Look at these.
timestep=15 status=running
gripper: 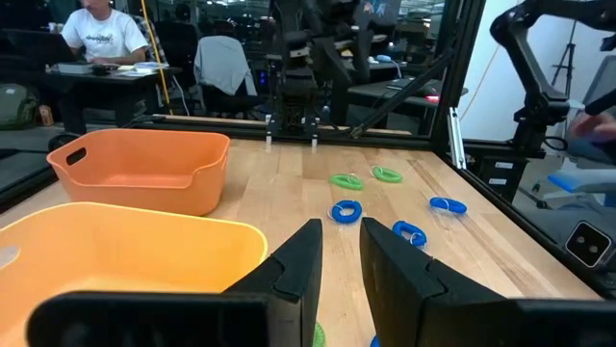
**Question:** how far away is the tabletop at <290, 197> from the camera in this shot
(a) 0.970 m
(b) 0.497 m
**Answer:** b

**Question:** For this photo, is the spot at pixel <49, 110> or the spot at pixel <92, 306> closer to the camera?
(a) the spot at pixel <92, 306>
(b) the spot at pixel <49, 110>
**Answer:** a

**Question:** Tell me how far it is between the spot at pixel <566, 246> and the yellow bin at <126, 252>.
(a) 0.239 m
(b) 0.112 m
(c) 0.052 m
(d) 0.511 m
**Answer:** d

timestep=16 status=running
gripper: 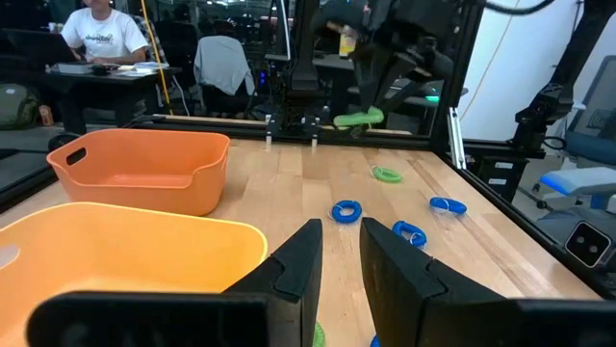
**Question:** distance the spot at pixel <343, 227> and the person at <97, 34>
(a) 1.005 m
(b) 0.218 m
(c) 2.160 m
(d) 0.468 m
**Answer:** c

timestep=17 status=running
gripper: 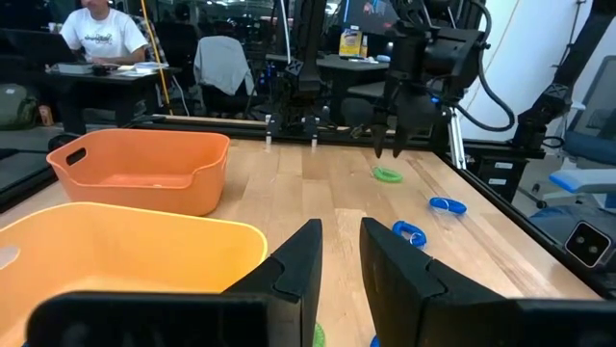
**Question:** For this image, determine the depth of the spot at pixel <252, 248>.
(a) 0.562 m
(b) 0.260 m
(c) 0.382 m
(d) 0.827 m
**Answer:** b

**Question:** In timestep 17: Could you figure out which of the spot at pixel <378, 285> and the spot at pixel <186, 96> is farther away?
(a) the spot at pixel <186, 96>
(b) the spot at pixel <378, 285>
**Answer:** a

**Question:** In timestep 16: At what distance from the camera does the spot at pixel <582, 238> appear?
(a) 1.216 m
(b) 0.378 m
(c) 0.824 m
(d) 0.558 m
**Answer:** b

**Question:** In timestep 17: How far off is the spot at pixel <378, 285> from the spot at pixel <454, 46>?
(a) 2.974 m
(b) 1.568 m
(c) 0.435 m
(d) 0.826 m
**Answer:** c

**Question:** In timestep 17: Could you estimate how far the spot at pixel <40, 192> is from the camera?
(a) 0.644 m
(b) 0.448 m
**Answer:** b

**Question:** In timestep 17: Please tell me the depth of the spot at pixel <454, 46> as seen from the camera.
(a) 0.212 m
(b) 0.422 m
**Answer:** b

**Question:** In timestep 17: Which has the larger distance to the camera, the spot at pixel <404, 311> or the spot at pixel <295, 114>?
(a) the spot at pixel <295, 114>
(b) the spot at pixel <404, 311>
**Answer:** a

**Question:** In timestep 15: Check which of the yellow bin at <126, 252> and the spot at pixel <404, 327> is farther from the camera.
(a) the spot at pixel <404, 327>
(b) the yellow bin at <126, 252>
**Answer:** b

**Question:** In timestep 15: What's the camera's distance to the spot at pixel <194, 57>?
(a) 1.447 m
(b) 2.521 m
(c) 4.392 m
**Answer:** b

